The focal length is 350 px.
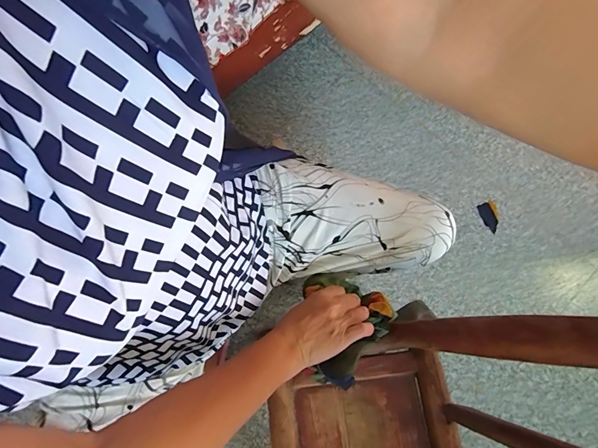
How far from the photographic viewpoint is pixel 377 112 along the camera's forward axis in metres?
0.96

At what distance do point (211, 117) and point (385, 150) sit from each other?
0.77 m

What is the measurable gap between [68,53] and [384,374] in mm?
490

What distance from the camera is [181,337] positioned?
352 mm

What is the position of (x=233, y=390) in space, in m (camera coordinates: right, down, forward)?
(-0.063, 0.159, 0.336)

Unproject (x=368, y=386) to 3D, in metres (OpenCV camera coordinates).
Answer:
(0.097, 0.227, 0.490)

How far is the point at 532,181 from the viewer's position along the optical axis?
36.14 inches

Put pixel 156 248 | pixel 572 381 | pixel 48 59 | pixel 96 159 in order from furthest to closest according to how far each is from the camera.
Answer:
pixel 572 381 → pixel 156 248 → pixel 96 159 → pixel 48 59

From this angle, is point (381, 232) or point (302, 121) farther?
point (302, 121)

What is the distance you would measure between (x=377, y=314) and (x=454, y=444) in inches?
8.02

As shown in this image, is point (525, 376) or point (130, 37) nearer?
point (130, 37)

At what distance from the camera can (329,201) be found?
44.7 cm

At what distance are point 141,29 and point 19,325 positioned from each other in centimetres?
14.2

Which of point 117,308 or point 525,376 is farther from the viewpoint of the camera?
point 525,376

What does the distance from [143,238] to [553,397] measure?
3.015 feet

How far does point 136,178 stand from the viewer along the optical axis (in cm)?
18.9

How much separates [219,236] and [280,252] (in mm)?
134

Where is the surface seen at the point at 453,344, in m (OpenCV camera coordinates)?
(0.163, 0.127, 0.370)

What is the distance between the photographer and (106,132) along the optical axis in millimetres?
169

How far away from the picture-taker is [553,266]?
835 mm

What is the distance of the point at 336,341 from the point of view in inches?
16.05

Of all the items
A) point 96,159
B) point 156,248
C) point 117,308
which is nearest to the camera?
point 96,159

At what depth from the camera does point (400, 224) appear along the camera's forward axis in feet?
1.49
